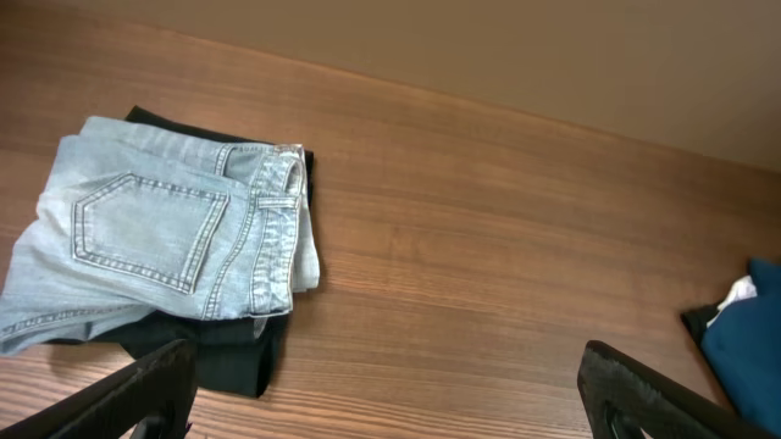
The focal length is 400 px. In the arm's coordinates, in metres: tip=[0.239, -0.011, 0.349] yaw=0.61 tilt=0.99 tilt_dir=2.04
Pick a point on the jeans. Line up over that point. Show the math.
Jeans: at (244, 238)
Going straight down, the gripper lands at: (315, 426)
Error right in the image: about -0.099 m
Error up in the image: about 0.186 m
Image right, in the arm's axes = (cos(yaw), sin(yaw)) = (cos(0.61), sin(0.61)) = (0.820, 0.573)
Image up, in the arm's axes = (-sin(yaw), cos(yaw)) = (-0.573, 0.820)
Move = error right * image right + error up * image up = -0.099 * (0.820, 0.573) + 0.186 * (-0.573, 0.820) = (-0.188, 0.096) m
Target = tip + move = (0.239, -0.011) + (-0.188, 0.096) = (0.051, 0.085) m
Distance to move = sqrt((-0.188)^2 + 0.096^2) = 0.211 m
Lined up before the move (within 0.02 m)? 0.211 >= 0.02, so no
